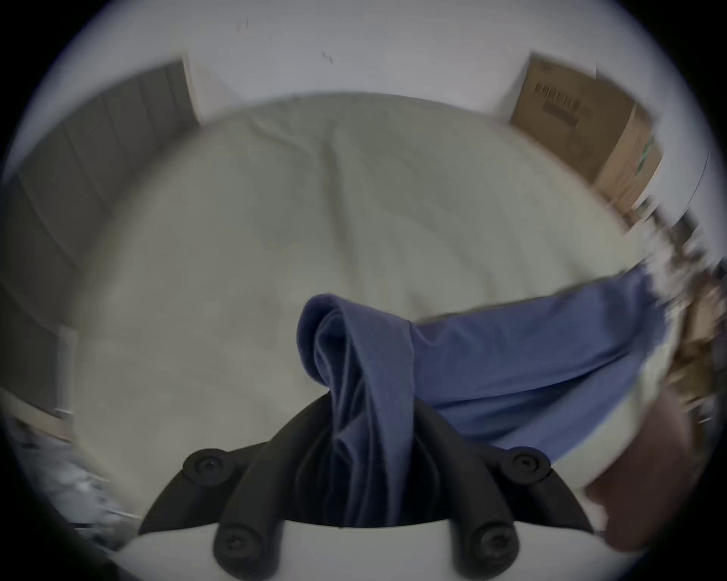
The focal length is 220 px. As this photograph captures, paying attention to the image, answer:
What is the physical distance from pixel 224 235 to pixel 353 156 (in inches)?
7.96

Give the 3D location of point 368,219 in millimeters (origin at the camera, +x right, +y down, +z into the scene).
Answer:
(5, -70, 203)

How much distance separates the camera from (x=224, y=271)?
181 mm

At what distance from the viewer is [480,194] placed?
0.231 meters

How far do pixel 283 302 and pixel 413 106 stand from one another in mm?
627

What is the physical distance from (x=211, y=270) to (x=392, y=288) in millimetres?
179

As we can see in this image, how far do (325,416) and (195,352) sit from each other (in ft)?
0.495

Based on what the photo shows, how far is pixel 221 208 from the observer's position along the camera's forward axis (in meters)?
0.226

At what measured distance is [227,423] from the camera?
12.3cm

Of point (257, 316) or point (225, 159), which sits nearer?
point (257, 316)

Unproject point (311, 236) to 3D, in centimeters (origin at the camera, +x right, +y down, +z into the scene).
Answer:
(-5.0, -5.1, 19.5)

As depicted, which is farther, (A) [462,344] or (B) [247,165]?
(B) [247,165]

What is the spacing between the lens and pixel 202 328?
0.514 feet

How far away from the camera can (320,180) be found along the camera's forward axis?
23.8 centimetres

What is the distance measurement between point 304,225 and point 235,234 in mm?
81

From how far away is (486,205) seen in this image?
0.719 ft

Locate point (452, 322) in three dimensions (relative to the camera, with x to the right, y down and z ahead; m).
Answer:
(0.068, 0.024, 0.155)

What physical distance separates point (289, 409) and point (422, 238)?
18.0cm

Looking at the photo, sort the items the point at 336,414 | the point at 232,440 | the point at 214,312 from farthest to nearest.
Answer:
1. the point at 214,312
2. the point at 232,440
3. the point at 336,414

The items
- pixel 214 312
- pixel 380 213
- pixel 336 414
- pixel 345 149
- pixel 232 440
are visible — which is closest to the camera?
pixel 336 414

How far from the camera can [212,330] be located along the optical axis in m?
0.156

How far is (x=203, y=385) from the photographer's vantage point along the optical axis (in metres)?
0.135

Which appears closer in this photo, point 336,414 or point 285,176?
point 336,414
